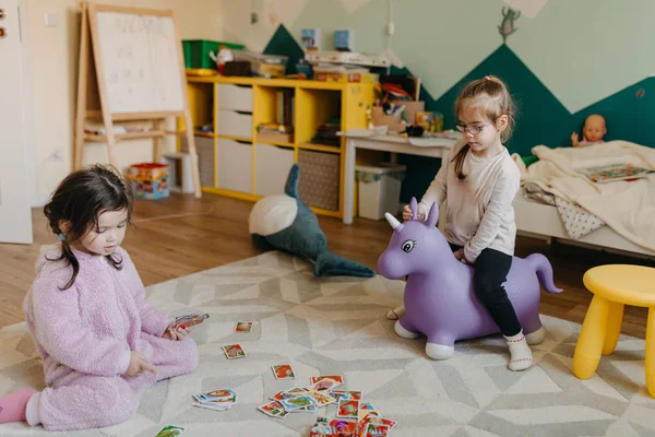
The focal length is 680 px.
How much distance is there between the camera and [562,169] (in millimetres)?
3043

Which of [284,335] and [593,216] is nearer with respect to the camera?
[284,335]

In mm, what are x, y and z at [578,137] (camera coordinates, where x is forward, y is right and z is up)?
(3482, 1285, 417)

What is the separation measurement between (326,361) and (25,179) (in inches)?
73.2

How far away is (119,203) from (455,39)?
8.68 ft

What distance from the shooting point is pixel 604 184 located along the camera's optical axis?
2895mm

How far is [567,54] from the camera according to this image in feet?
11.3

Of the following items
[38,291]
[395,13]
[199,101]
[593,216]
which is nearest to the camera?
[38,291]

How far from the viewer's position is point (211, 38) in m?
4.93

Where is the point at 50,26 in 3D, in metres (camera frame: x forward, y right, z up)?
(4.00, -1.63, 1.13)

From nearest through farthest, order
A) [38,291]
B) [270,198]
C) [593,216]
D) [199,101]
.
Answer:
1. [38,291]
2. [593,216]
3. [270,198]
4. [199,101]

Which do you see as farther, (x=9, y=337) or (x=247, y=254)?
(x=247, y=254)

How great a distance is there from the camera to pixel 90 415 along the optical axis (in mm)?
1688

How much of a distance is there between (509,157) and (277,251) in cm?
135

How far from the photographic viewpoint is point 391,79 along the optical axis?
4012 mm

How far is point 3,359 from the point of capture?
6.72 ft

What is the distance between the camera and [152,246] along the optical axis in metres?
3.28

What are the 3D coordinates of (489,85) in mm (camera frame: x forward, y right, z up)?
(2121, 506, 414)

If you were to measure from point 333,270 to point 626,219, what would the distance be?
3.93ft

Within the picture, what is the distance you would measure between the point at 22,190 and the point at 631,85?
2.94 meters

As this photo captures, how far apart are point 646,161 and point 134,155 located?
3.15m

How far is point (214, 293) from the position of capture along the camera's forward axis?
2.67m
